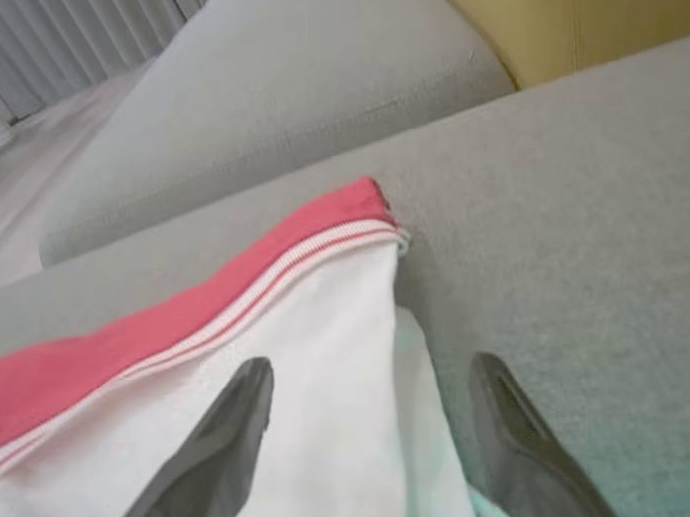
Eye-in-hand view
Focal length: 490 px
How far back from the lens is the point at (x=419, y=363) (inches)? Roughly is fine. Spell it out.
Six inches.
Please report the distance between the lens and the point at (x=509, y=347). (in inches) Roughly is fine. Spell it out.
Six inches.
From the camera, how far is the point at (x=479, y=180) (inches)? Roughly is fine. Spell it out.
Nine inches.
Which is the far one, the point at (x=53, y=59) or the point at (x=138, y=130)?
The point at (x=53, y=59).
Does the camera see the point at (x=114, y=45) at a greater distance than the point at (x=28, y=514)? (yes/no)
Yes.
